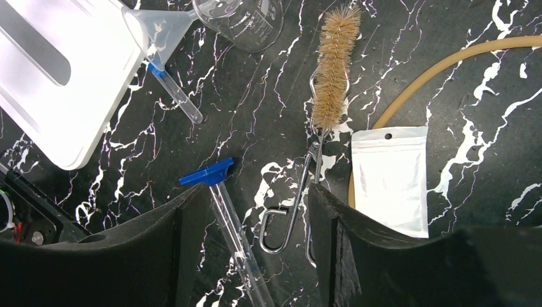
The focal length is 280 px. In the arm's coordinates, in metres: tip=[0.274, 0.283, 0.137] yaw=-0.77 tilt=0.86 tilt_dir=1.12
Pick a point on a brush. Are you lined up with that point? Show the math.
Brush: pixel (339, 33)
Where the gripper would land if it went straight down: (304, 166)
Offset right in the image ≈ 0.035 m
Offset up in the image ≈ 0.105 m
Image right, in the arm's axes = (cos(yaw), sin(yaw)) = (cos(-0.77), sin(-0.77)) = (0.718, -0.696)
Image up, in the arm's axes = (-sin(yaw), cos(yaw)) = (0.696, 0.718)
Move = offset right * image right + offset up * image up = 0.035 * (0.718, -0.696) + 0.105 * (0.696, 0.718) = (0.098, 0.051) m
Goal = tip + move = (0.274, 0.283) + (0.098, 0.051) = (0.372, 0.334) m
Distance to move = sqrt(0.098^2 + 0.051^2) = 0.110 m
Lined up (within 0.02 m)? 0.110 >= 0.02, so no
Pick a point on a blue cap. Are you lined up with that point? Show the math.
Blue cap: pixel (209, 175)
Where the gripper would land if it went straight down: (304, 166)
Offset right in the image ≈ -0.074 m
Offset up in the image ≈ -0.005 m
Image right, in the arm's axes = (cos(yaw), sin(yaw)) = (cos(-0.77), sin(-0.77)) = (0.718, -0.696)
Image up, in the arm's axes = (-sin(yaw), cos(yaw)) = (0.696, 0.718)
Move = offset right * image right + offset up * image up = -0.074 * (0.718, -0.696) + (-0.005) * (0.696, 0.718) = (-0.057, 0.048) m
Goal = tip + move = (0.274, 0.283) + (-0.057, 0.048) = (0.217, 0.331) m
Distance to move = sqrt((-0.057)^2 + 0.048^2) = 0.075 m
Lined up (within 0.02 m)? 0.075 >= 0.02, so no
